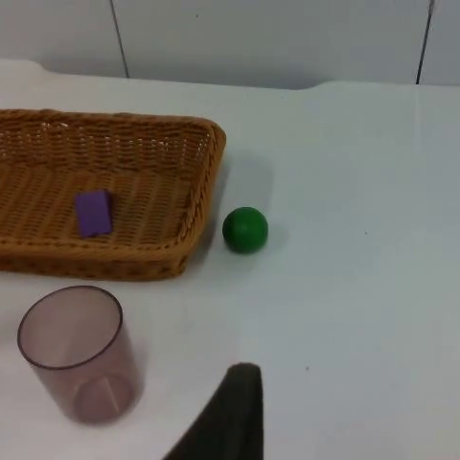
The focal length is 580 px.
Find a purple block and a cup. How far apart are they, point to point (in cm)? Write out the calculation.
Purple block: pixel (93, 205), depth ≈ 56.3 cm
Cup: pixel (74, 342), depth ≈ 44.8 cm
Difference in the image plane ≈ 11.5 cm
Depth difference = 56.3 - 44.8 = 11.5 cm
Distance = sqrt(difference in the image plane^2 + depth difference^2) = sqrt(11.5^2 + 11.5^2) = 16.3 cm
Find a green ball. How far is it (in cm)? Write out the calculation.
Position in the image: (244, 225)
Edges: (245, 207), (245, 253)
Span in the image = 253 - 207 = 46 px
Physical span ≈ 4.4 cm
Depth = focal length * physical span / span in the image = 580 * 4.4 / 46 = 55.5 cm
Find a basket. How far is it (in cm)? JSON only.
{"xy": [157, 163], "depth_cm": 63.8}
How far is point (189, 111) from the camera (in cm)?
75.1
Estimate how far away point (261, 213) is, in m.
0.571
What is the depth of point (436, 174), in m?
0.661
